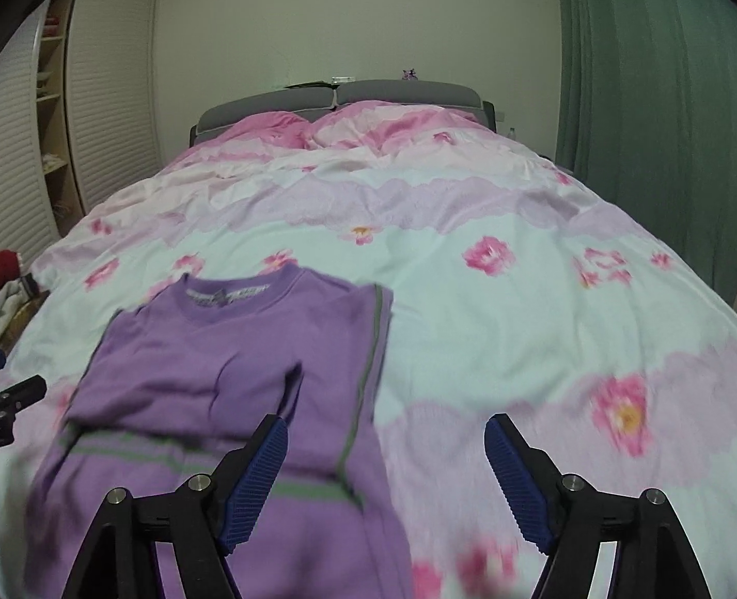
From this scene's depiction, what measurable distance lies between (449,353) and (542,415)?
9.5cm

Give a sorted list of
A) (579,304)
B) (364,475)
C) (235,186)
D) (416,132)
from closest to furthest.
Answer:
1. (364,475)
2. (579,304)
3. (235,186)
4. (416,132)

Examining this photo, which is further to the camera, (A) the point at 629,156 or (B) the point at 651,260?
(A) the point at 629,156

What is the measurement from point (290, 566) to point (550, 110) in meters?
2.582

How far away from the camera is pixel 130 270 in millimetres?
378

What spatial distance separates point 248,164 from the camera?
694 mm

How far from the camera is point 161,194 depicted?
2.000ft

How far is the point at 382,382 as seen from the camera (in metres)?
0.249

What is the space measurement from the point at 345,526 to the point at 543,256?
0.359m

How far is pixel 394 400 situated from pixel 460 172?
1.436 feet

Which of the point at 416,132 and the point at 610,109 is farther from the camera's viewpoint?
the point at 610,109

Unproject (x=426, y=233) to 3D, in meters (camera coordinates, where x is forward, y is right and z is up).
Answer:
(0.419, 0.077, 0.090)

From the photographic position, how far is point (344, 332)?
10.68 inches

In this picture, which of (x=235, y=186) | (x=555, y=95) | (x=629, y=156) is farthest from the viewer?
(x=555, y=95)

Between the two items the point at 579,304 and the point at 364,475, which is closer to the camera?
the point at 364,475

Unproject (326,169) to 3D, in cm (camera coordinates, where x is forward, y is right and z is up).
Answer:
(51.9, -7.5, 22.7)

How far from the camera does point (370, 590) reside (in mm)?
115

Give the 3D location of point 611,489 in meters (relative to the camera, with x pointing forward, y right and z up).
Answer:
(0.147, 0.174, -0.133)

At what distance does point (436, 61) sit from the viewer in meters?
1.638

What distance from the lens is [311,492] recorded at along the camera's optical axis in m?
0.173

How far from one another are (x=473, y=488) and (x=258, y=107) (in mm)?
2043

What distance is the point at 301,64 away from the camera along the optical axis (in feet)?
5.469

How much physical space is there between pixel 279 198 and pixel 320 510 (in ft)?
1.406
